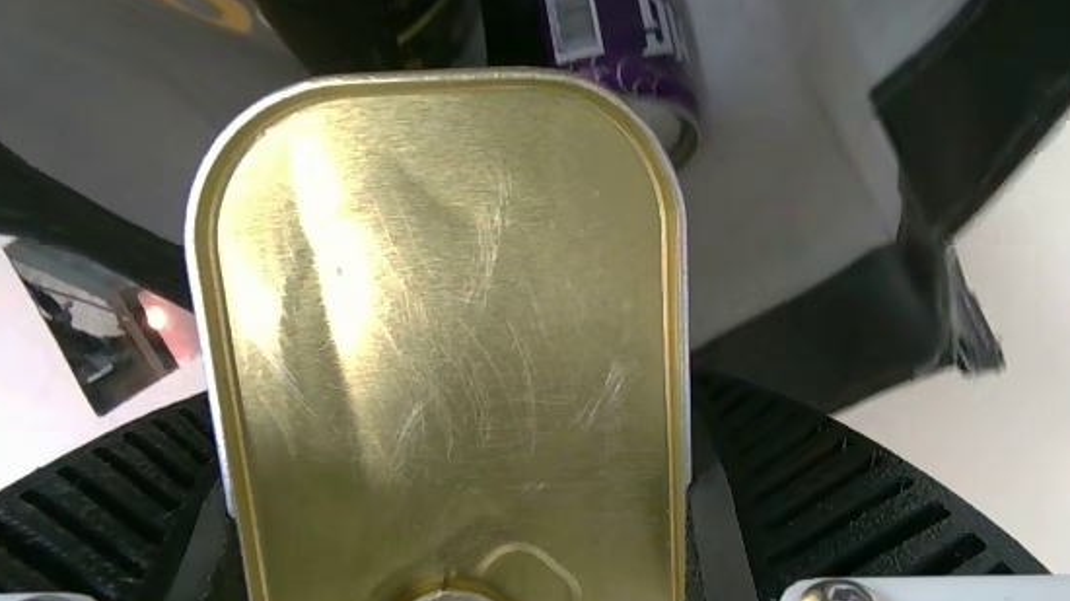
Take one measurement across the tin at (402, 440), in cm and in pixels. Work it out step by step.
Actual size: about 5.3 cm
Opposite edges: (219, 445), (687, 434)
Size in pixels = sqrt((687 - 219)^2 + (445 - 434)^2) = 468 px
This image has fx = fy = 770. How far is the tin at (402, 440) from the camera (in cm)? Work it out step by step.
Distance = focal length * actual size / size in pixels = 770 * 5.3 / 468 = 8.7 cm
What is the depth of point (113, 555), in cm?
7.6
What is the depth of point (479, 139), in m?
0.08
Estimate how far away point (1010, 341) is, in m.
0.24
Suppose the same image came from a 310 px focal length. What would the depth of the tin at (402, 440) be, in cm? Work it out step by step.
Distance = focal length * actual size / size in pixels = 310 * 5.3 / 468 = 3.5 cm
